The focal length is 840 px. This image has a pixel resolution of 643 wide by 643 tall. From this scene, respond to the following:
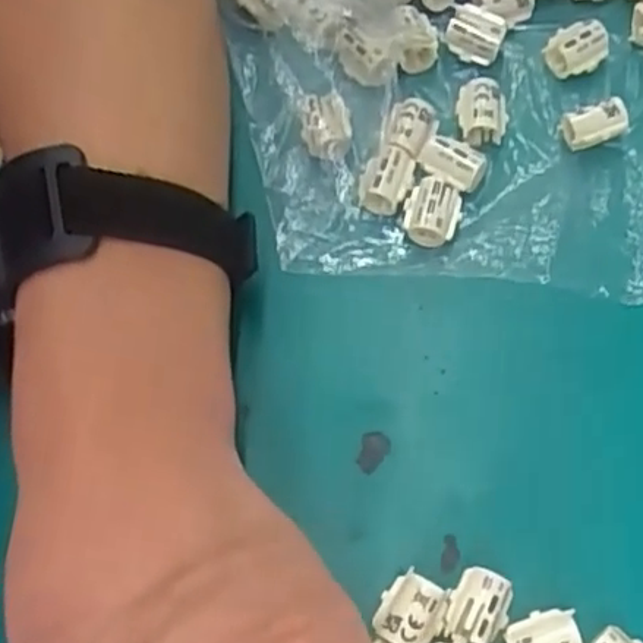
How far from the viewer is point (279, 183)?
1.043ft

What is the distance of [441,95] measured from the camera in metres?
0.328

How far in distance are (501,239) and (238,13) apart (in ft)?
0.445

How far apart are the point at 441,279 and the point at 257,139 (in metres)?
0.089

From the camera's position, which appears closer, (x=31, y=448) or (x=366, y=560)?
(x=31, y=448)

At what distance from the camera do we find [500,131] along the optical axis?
12.25 inches

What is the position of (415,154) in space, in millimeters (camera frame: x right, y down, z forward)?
(35, -60, 307)

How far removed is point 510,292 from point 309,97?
0.343 ft

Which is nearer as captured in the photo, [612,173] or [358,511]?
[358,511]

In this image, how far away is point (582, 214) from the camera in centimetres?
29.4

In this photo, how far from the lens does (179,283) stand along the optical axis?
0.261 metres

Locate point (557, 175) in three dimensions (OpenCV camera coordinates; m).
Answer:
(0.088, -0.054, 0.309)

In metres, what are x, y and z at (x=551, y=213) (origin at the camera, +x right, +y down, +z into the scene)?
(0.082, -0.039, 0.296)

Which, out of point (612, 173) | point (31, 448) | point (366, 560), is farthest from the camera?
point (612, 173)

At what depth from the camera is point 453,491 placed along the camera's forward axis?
0.270 m

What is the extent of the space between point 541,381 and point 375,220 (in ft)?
0.277

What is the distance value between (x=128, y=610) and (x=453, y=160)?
0.183 meters

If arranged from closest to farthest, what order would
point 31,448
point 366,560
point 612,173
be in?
point 31,448
point 366,560
point 612,173

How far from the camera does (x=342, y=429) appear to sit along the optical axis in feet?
0.927

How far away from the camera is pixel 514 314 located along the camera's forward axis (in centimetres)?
28.2

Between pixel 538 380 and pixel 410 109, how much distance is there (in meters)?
0.110

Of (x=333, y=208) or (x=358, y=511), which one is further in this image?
(x=333, y=208)

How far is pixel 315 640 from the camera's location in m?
0.211
